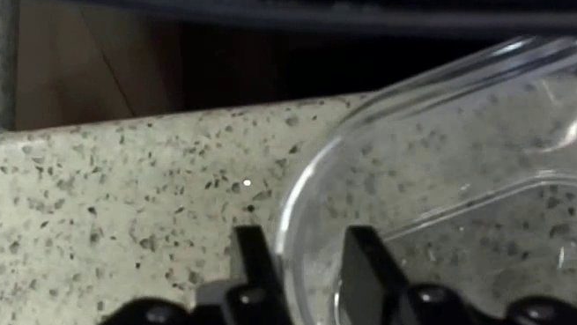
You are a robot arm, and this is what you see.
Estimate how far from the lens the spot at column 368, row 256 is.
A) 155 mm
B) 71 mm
A
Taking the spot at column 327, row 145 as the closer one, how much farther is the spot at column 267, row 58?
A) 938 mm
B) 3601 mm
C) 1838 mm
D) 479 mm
A
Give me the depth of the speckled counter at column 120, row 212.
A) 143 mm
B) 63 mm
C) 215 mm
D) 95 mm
C
